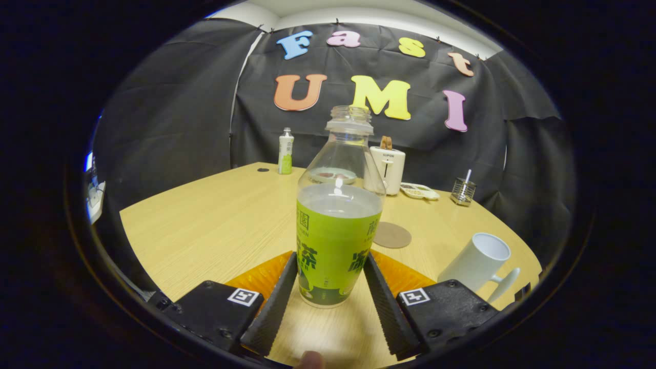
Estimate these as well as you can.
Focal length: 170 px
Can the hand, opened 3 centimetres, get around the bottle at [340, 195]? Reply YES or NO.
NO.
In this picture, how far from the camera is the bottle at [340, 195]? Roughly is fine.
4 inches.
